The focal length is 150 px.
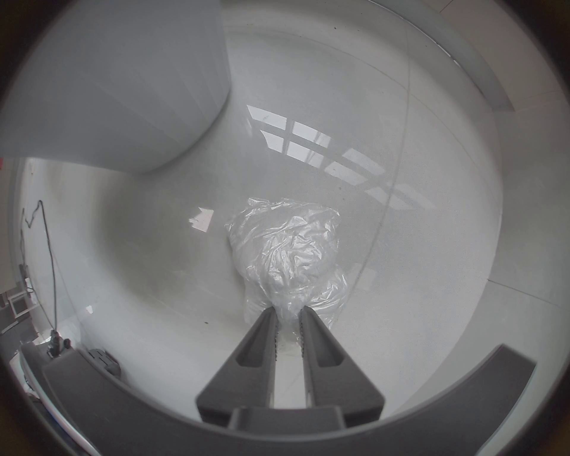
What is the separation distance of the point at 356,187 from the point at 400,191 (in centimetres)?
6.1

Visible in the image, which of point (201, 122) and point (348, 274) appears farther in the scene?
point (348, 274)

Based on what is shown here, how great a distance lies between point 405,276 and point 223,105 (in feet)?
0.950

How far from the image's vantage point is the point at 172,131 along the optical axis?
9.0 cm

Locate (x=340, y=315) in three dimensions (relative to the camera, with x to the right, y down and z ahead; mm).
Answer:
(61, 98, 153)

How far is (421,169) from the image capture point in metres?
0.153

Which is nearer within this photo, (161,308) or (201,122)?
(201,122)

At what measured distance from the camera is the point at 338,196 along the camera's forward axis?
14.6 centimetres

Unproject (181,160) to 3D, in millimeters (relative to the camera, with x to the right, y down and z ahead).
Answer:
(-106, -69, 130)

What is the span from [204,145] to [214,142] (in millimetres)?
11

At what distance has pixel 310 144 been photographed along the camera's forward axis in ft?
0.459

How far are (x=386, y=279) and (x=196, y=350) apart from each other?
24.6 centimetres

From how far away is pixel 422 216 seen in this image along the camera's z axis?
0.158m

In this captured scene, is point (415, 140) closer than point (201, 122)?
No

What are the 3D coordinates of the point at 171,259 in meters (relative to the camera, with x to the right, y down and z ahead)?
(-0.116, 0.031, 0.133)

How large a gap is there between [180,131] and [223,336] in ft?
0.674

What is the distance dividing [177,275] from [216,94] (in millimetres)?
179

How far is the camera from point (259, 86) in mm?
130

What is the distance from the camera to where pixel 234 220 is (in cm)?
13.6

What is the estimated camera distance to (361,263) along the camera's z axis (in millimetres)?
153

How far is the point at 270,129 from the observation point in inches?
5.34
